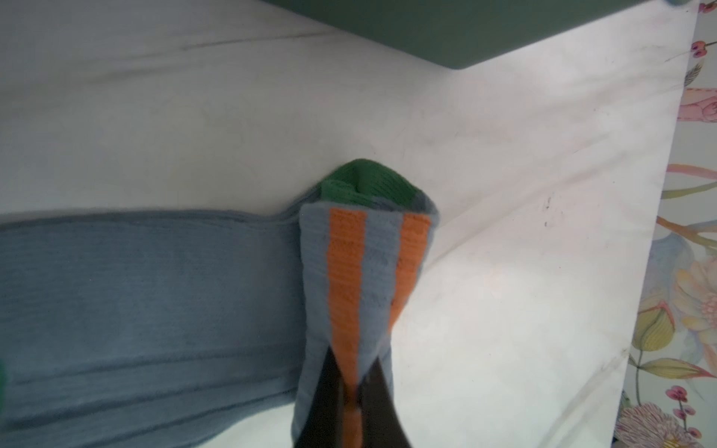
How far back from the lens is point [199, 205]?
approximately 9.5 centimeters
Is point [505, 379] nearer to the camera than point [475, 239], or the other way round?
point [475, 239]
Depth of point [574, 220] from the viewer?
approximately 23.2 centimeters
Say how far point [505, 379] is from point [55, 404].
approximately 26.3 centimeters
